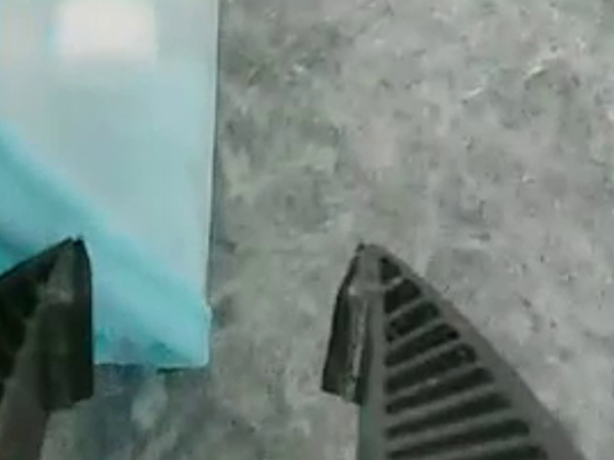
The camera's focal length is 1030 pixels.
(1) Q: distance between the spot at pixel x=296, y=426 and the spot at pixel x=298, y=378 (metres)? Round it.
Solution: 0.01 metres.
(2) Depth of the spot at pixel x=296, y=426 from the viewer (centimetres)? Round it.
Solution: 20 centimetres.
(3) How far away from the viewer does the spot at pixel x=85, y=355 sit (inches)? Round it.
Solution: 5 inches.
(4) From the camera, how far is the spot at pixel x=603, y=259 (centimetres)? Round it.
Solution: 23 centimetres.
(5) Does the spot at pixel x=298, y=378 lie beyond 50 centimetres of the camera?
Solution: No.
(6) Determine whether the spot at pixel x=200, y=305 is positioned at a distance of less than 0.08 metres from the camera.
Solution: No.
